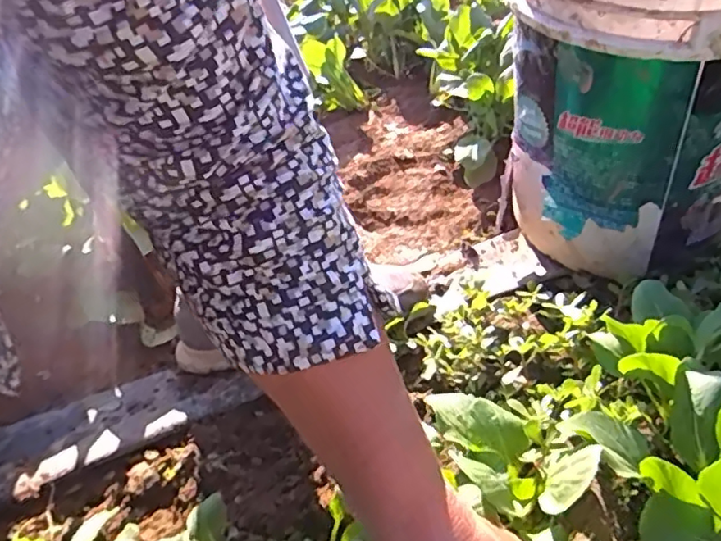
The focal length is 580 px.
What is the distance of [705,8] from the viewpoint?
1.294 feet

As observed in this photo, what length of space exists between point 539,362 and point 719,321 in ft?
0.544

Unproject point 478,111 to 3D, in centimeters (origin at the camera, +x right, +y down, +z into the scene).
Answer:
(17.8, -24.2, 84.9)

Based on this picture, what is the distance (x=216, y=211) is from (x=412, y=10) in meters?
0.943

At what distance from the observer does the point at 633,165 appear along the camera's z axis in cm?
51.7

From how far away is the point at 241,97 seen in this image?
0.903 feet

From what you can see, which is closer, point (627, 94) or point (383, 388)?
point (383, 388)

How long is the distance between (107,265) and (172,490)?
29.5 cm

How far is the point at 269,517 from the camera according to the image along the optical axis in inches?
18.84

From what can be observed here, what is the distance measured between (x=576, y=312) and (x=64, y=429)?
1.589 ft

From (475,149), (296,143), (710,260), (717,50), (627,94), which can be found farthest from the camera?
(475,149)

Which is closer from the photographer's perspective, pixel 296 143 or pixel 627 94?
pixel 296 143

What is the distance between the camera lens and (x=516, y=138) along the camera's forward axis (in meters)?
0.620

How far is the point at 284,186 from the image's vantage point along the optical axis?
29.8 centimetres

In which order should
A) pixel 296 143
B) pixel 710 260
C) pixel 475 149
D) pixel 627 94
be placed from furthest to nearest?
pixel 475 149 > pixel 710 260 > pixel 627 94 > pixel 296 143

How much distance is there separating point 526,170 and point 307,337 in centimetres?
42.0

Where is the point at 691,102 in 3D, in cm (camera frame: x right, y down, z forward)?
(28.4, -14.4, 45.7)

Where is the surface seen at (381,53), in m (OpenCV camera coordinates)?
(0.043, -0.448, 1.173)

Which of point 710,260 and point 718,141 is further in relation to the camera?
point 710,260

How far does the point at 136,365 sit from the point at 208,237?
0.450 metres

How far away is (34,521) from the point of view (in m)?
0.538

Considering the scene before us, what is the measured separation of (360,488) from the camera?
317 millimetres

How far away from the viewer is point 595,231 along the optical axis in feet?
2.001
